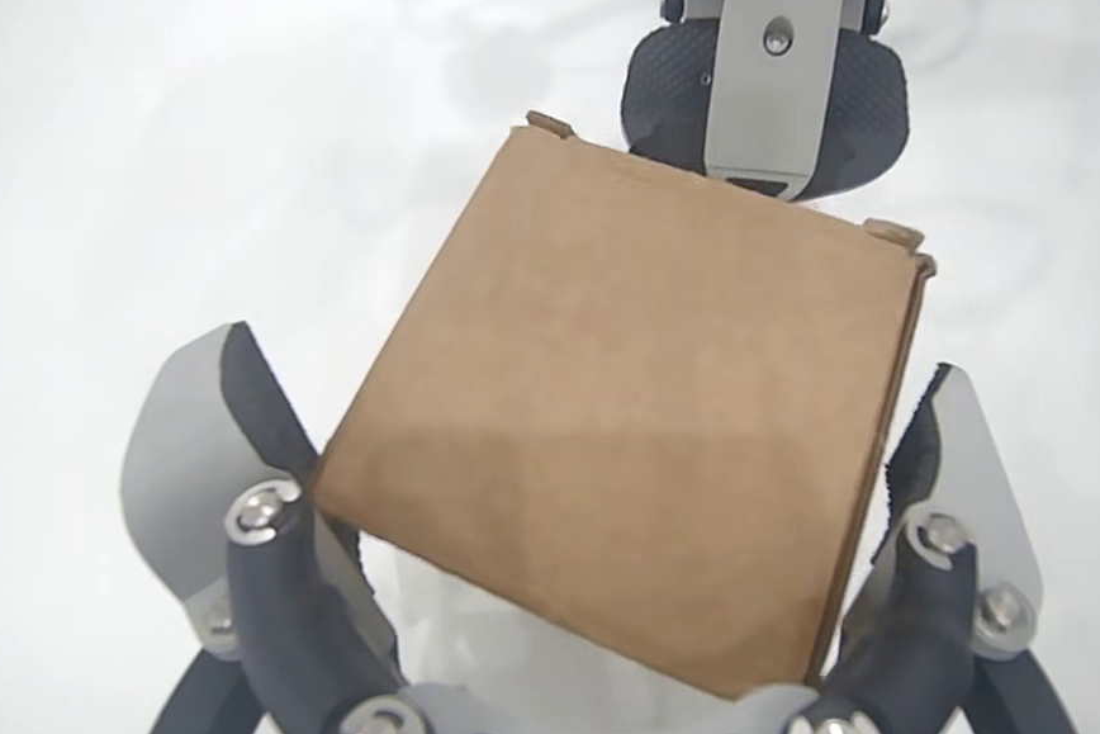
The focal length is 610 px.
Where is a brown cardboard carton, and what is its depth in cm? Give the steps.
Position in the image: (626, 407)
Edge pixels: (393, 331), (873, 480)
Size in the image = sqrt((873 - 393)^2 + (480 - 331)^2) = 503 px
Real size ≈ 8.2 cm
Distance = focal length * real size / size in the image = 610 * 8.2 / 503 = 9.9 cm
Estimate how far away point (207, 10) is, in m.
0.256
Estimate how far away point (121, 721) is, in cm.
14.8
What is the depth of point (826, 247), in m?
0.105
